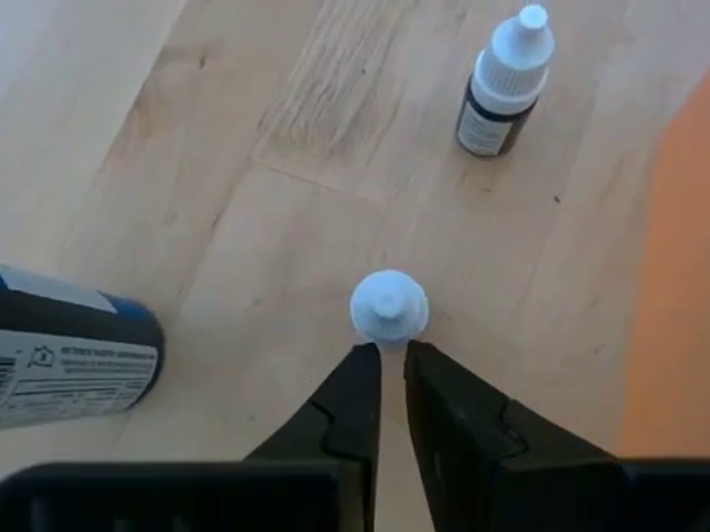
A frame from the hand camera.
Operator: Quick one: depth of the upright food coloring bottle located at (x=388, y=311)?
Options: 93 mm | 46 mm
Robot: 93 mm
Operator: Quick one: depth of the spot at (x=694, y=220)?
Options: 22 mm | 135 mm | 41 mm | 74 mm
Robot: 135 mm
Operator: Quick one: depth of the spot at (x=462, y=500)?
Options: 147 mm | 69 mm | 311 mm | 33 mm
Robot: 69 mm
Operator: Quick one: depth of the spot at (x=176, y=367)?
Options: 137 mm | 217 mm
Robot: 137 mm
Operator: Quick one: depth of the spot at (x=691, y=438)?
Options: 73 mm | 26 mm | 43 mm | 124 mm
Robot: 124 mm
